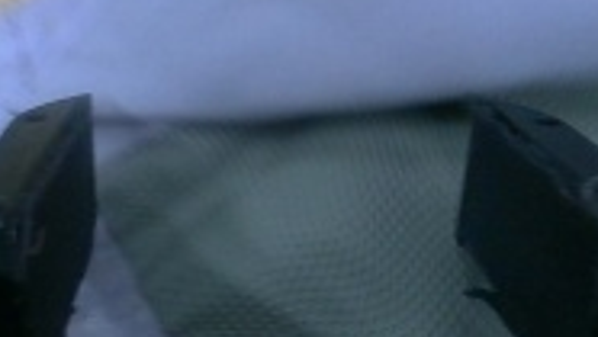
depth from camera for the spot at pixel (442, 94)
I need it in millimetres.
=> about 99 mm
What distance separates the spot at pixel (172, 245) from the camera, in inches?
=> about 4.0 in
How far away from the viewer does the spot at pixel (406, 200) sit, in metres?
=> about 0.104 m
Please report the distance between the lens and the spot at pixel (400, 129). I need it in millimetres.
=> about 109 mm
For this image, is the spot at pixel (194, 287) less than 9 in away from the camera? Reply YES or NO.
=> YES
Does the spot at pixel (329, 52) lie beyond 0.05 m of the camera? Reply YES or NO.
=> YES
